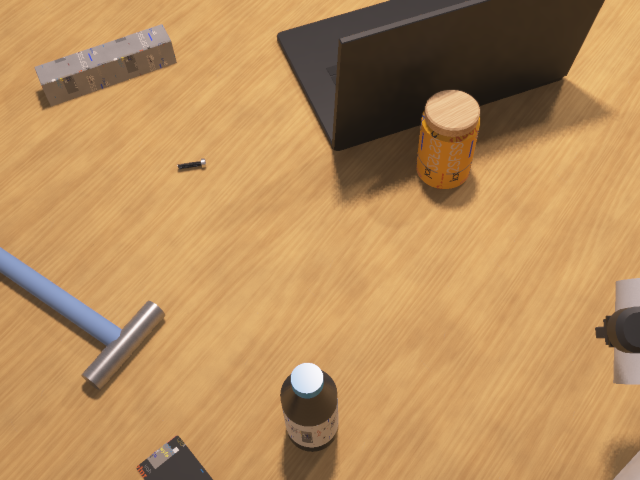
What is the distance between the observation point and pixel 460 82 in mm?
990

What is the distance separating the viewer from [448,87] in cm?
98.9

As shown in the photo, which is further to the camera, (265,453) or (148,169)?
(148,169)

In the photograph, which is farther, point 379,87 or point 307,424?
point 379,87

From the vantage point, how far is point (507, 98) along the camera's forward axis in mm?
1073

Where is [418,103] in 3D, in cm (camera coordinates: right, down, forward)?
(12.7, -17.6, 99.7)

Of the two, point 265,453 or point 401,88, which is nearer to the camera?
point 265,453

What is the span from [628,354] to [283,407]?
31.6cm

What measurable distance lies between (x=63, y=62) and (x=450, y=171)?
1.826ft

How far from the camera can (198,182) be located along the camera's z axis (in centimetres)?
101.1

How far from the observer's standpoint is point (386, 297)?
91.0 centimetres

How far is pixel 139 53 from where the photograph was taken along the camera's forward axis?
1087 mm

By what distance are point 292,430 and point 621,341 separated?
14.07 inches

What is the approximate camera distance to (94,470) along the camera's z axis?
2.658ft

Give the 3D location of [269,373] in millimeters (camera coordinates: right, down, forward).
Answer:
(-56, 149, 863)

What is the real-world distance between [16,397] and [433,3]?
2.611 feet

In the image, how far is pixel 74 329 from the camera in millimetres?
900
